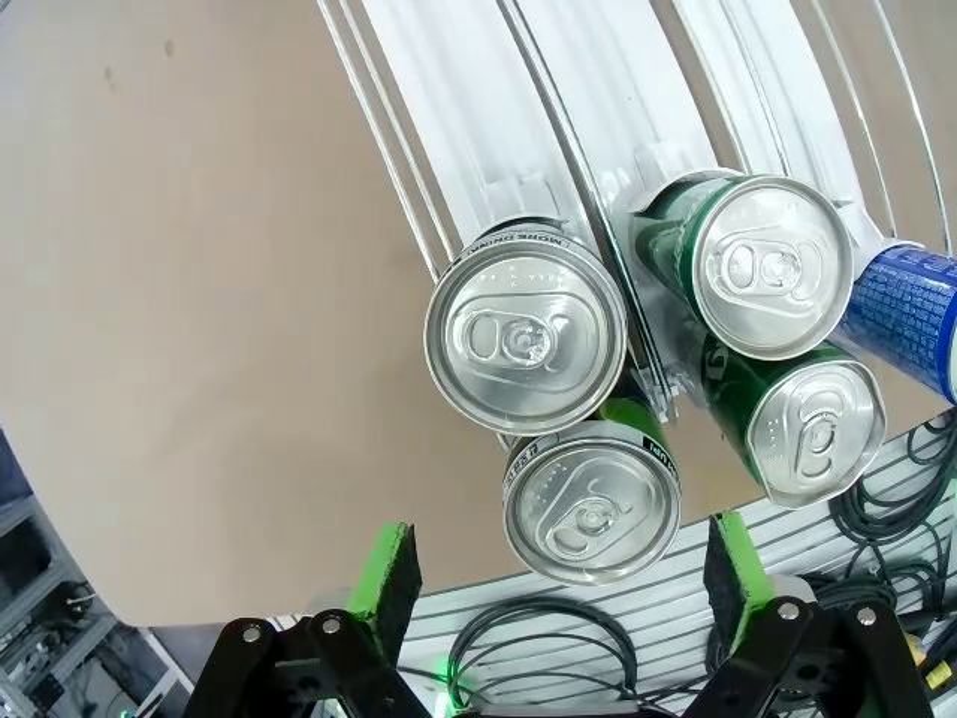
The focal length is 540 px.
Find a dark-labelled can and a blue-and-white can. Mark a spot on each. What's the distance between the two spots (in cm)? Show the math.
Dark-labelled can: at (592, 492), depth ≈ 15.3 cm
Blue-and-white can: at (902, 310), depth ≈ 15.7 cm
Offset in the image plane ≈ 13.6 cm
Depth offset = 15.7 - 15.3 = 0.4 cm
Distance = sqrt(offset in the image plane^2 + depth offset^2) = sqrt(13.6^2 + 0.4^2) = 13.6 cm
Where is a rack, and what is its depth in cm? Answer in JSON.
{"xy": [557, 108], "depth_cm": 24.8}
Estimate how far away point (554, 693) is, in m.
0.57
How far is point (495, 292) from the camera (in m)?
0.14
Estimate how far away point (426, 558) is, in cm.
34.8
